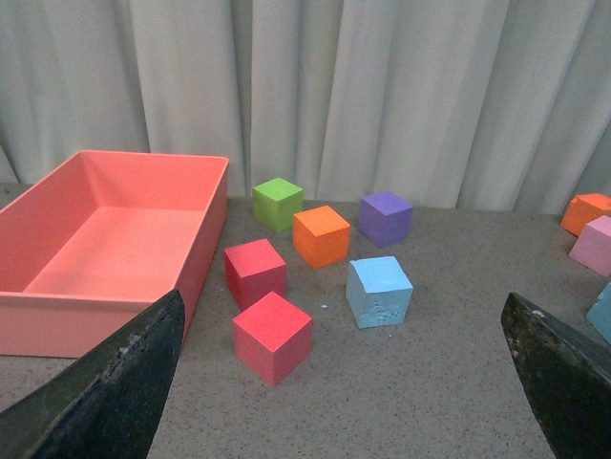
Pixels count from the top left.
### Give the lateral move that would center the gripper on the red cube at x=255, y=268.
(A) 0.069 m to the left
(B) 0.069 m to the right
(A) 0.069 m to the left

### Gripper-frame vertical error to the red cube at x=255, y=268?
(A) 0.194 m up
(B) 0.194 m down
(B) 0.194 m down

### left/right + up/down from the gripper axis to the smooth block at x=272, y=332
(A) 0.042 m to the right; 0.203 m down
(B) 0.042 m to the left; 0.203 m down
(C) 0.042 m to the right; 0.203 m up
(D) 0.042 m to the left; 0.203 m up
(B) 0.042 m to the left; 0.203 m down

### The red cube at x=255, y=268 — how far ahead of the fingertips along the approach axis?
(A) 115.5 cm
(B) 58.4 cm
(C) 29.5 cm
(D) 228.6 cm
(C) 29.5 cm

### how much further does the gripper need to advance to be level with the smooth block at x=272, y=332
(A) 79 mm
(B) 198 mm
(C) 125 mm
(B) 198 mm

